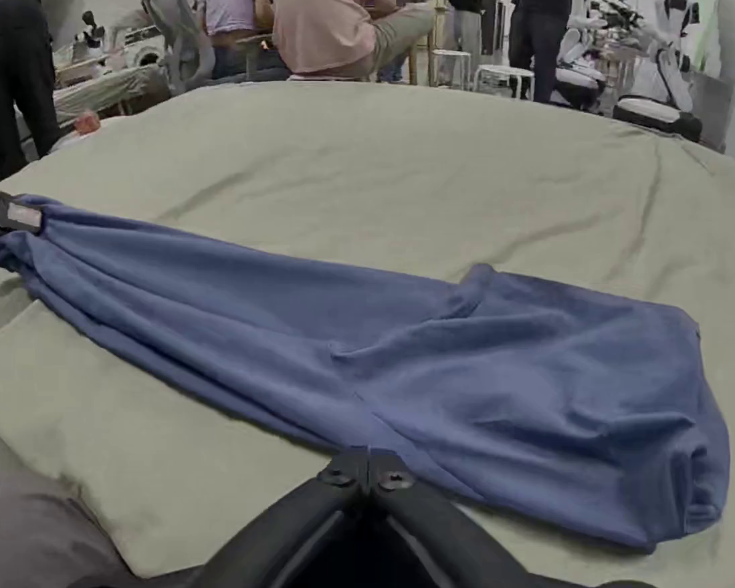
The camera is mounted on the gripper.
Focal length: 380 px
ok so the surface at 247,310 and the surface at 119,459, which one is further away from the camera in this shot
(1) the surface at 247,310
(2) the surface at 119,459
(1)
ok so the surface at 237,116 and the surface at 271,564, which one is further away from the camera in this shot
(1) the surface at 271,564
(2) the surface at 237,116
(2)
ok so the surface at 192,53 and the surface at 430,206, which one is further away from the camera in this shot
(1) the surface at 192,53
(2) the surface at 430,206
(1)
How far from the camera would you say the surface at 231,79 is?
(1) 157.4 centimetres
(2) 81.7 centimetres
(1)
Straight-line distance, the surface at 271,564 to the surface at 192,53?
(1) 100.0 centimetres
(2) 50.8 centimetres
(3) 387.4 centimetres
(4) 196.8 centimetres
(4)
